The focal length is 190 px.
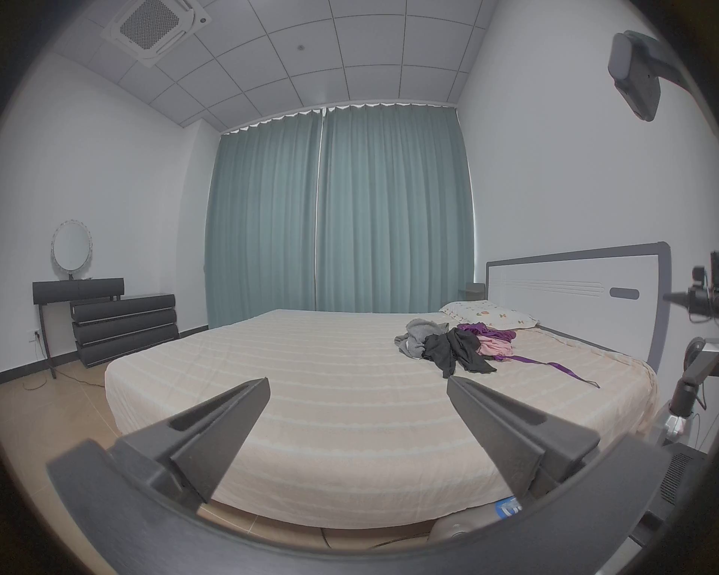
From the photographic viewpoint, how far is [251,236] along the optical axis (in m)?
2.081

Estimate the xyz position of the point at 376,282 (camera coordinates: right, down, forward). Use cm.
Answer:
(17.5, -5.4, 198.1)

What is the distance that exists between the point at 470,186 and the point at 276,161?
7.530ft

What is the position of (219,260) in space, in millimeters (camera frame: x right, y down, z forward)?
(-1784, -350, 2143)

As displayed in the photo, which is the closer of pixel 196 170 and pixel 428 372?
pixel 428 372

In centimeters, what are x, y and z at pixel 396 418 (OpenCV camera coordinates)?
(8.4, 29.3, 38.0)

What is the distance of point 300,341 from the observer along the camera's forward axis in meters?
0.883

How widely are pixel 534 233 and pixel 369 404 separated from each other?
1382 mm

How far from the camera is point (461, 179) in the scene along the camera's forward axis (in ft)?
5.982

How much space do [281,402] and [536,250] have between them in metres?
1.524

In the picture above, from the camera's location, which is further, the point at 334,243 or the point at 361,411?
the point at 334,243

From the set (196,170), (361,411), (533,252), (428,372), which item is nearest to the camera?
(361,411)

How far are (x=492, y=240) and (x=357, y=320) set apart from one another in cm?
138.4

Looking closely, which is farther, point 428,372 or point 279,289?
point 279,289

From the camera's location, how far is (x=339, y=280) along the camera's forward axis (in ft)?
6.602

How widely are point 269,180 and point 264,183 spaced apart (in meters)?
0.080

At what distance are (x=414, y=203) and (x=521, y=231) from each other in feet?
3.609

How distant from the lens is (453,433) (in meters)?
0.314

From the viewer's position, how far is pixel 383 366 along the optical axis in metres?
0.650

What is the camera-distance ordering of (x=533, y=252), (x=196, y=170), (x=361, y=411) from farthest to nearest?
(x=196, y=170) > (x=533, y=252) > (x=361, y=411)

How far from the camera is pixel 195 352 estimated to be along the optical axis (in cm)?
63.5

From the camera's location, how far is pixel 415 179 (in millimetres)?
1876

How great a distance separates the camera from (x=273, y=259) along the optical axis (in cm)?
207.0
